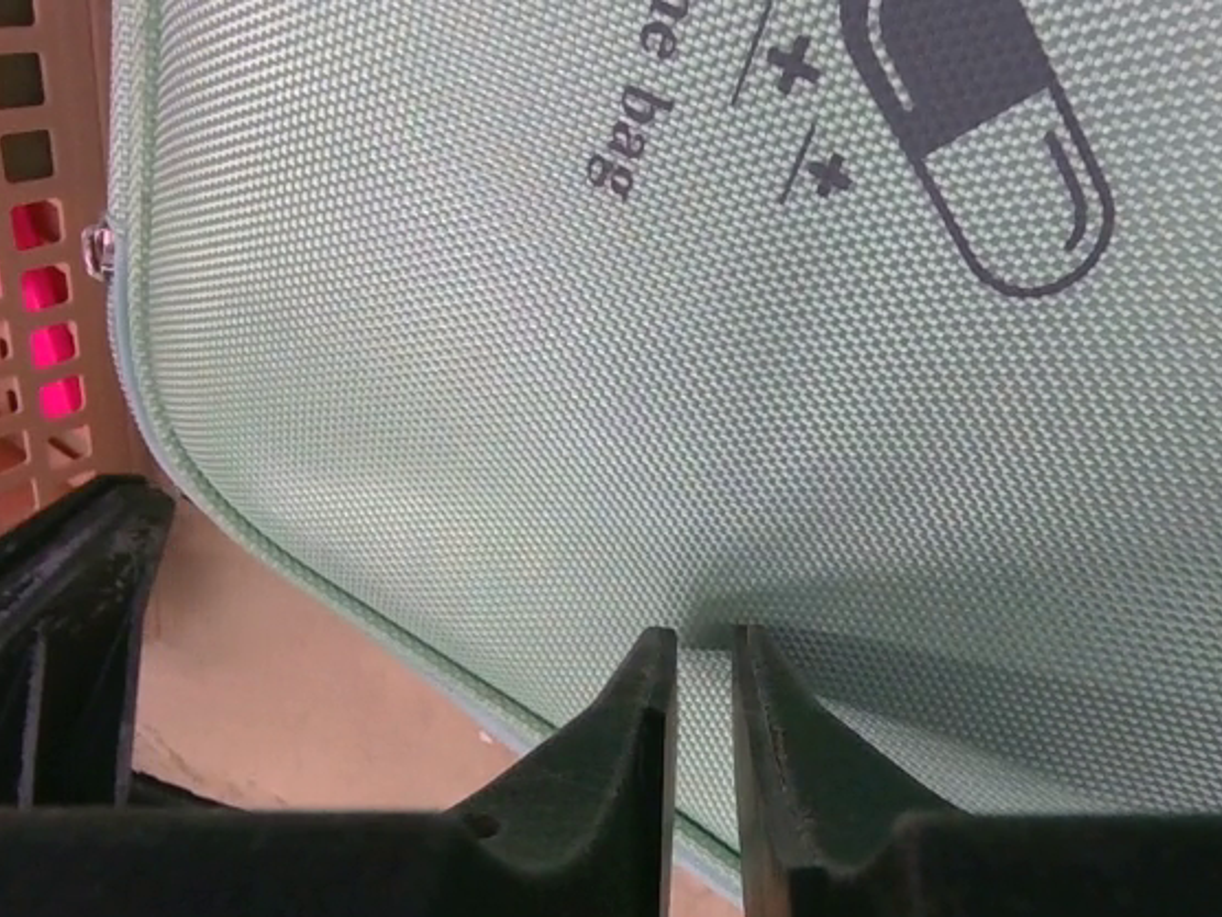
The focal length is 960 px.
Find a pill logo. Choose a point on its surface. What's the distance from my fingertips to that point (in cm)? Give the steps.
Where the fingertips would meet: pixel (706, 641), depth ≈ 15.0 cm
Pill logo: pixel (948, 56), depth ≈ 9.5 cm
Ahead = object depth − fingertip depth = 9.5 − 15.0 = -5.5 cm
Right of the fingertips ≈ 2.5 cm
Down from the fingertips ≈ -6.4 cm
Total distance = √(ahead² + right² + down²) = √((-5.5)² + 2.5² + (-6.4)²) = 8.8 cm
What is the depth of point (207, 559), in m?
0.370
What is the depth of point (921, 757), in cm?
13.9
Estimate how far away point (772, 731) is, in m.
0.099
